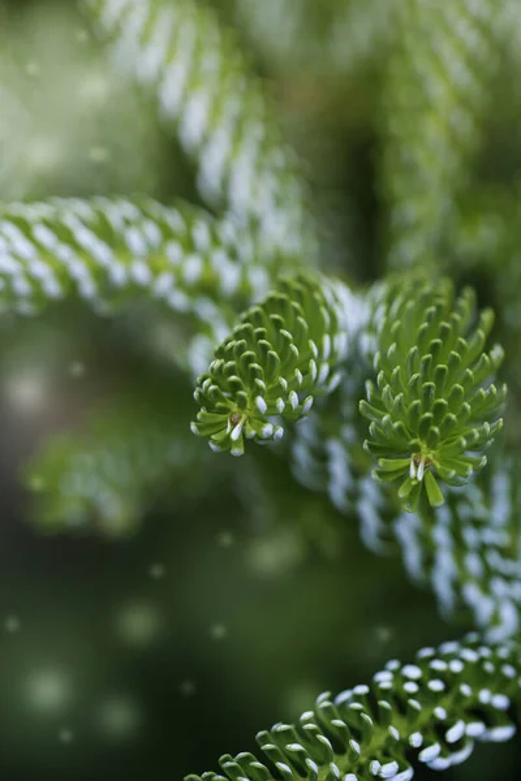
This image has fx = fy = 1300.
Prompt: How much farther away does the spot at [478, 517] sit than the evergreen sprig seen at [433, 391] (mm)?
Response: I'd say 64 mm.

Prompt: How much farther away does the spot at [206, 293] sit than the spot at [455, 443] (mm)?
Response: I'd say 84 mm.

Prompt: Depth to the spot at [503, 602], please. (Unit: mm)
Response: The spot at [503, 602] sits about 324 mm away.

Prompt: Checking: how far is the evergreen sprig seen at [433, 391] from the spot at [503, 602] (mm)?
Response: ~87 mm

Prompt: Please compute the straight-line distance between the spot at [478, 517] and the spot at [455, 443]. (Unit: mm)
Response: Roughly 71 mm.

